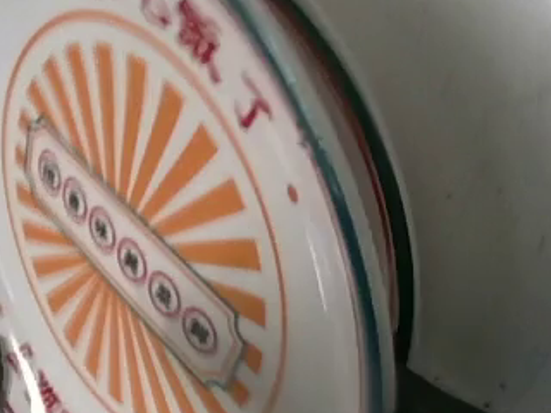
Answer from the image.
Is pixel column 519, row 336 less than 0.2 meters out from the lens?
Yep.
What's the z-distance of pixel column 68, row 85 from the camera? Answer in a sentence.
I'd estimate 0.154 meters.
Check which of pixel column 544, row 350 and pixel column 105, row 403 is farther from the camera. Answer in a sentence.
Pixel column 105, row 403 is further away.
